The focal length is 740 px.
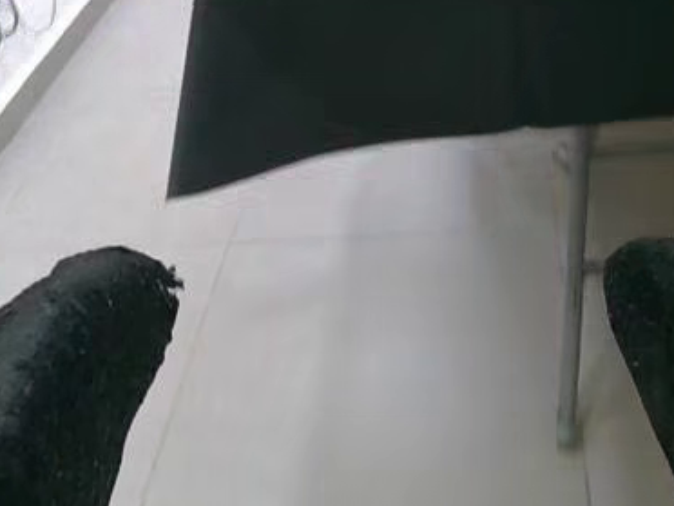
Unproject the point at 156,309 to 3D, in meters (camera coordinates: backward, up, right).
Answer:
(-0.100, -0.007, -0.024)

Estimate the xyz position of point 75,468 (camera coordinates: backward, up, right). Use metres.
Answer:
(-0.073, -0.021, -0.026)

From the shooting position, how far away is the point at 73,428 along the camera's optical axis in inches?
2.90

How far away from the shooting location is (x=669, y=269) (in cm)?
8.9

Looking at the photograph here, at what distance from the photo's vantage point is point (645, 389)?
97mm

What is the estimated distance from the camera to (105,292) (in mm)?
85

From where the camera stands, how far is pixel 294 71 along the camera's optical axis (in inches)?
15.08

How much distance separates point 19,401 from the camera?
0.065 m

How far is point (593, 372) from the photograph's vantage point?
96.8cm

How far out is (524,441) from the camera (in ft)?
3.043

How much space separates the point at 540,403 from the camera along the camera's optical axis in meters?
0.958

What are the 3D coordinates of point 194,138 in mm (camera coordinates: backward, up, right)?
(-418, 65, -82)

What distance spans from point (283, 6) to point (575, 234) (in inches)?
23.32
